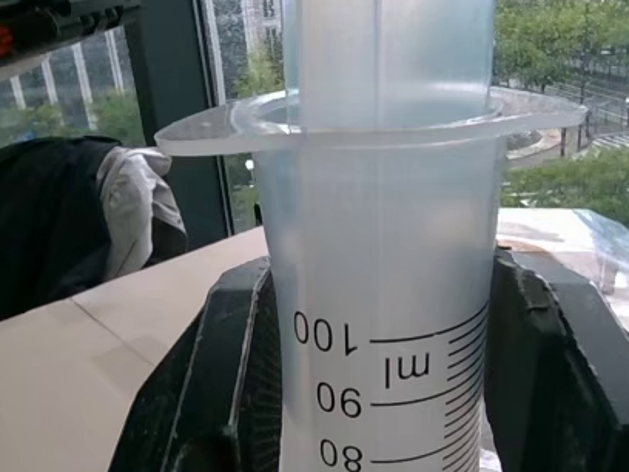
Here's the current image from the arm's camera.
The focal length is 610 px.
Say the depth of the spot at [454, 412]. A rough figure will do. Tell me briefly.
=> 9 cm from the camera.
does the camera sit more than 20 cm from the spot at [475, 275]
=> nope
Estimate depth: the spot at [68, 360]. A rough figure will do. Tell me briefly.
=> Around 51 cm.
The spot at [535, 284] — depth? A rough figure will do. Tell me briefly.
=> Looks like 8 cm.
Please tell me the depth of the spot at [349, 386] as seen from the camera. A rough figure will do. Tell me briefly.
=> 8 cm from the camera.
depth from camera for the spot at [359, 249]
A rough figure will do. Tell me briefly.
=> Close to 8 cm.
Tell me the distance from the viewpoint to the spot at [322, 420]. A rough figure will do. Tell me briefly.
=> Around 8 cm.
